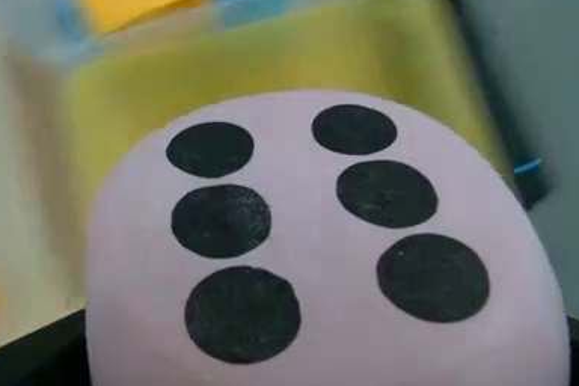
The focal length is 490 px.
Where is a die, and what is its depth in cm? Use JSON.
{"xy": [327, 329], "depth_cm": 7.2}
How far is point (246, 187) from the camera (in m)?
0.090
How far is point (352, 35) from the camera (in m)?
0.278
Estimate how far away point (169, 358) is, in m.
0.070
